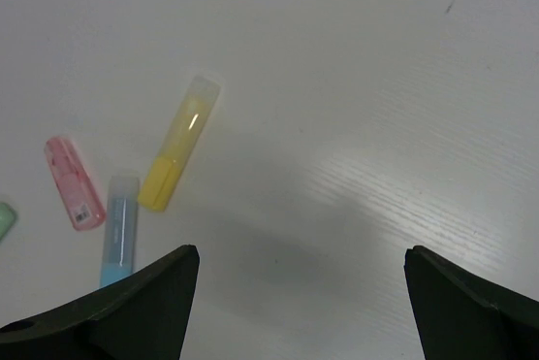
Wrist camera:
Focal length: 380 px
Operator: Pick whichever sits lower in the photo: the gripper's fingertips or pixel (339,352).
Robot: pixel (339,352)
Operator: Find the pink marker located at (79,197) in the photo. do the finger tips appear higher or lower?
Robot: lower
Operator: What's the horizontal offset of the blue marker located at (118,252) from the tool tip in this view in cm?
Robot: 15.1 centimeters left
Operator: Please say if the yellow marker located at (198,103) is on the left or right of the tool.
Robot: left
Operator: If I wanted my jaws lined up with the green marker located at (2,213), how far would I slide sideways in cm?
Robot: 25.8 centimeters left
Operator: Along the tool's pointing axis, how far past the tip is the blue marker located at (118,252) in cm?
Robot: ~9.1 centimeters
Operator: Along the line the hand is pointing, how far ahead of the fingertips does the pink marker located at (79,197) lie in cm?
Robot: ~13.0 centimeters
